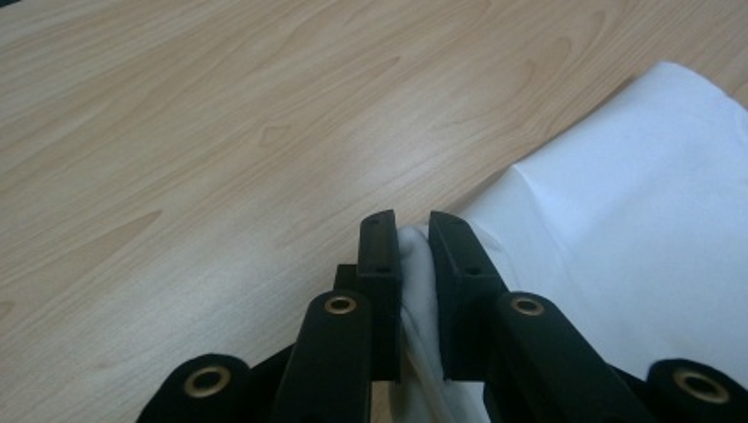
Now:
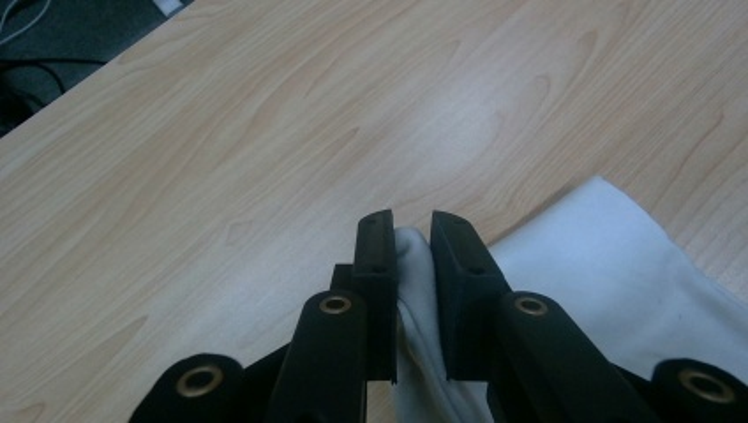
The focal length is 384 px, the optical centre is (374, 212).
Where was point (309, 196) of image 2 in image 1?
[352, 109]
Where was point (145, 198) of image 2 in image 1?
[163, 94]
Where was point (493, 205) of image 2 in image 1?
[532, 133]
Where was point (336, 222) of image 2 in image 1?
[381, 135]
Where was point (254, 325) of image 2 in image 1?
[294, 224]
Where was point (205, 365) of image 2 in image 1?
on the gripper
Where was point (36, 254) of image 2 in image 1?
[13, 139]
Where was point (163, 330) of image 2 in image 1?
[181, 226]
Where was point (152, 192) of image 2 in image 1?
[172, 90]
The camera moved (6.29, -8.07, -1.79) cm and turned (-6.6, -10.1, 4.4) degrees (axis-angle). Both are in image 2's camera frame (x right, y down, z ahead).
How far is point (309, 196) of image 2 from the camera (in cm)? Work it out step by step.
Match in image 1: (352, 109)
Lens distortion: small
With the camera's turn undone = (352, 109) rotated by (6.6, 10.1, -4.4) degrees = (410, 59)
Parallax in y = 59 − 196 = -137 px
Pixels from centre = 59 − 212 = -153 px
Depth = (focal length × move down − pixels from centre × move ahead) / parallax = (384 × (-8.07) − (-153) × (-1.79)) / (-137) = (-3098.88 − 273.87) / (-137) = -3372.75 / (-137) = 24.6 cm
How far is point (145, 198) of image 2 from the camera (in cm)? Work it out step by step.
Match in image 1: (163, 94)
Lens distortion: small
With the camera's turn undone = (163, 94) rotated by (6.6, 10.1, -4.4) degrees = (228, 69)
Parallax in y = 69 − 198 = -129 px
Pixels from centre = 69 − 212 = -143 px
Depth = (focal length × move down − pixels from centre × move ahead) / parallax = (384 × (-8.07) − (-143) × (-1.79)) / (-129) = (-3098.88 − 255.97) / (-129) = -3354.85 / (-129) = 26.0 cm
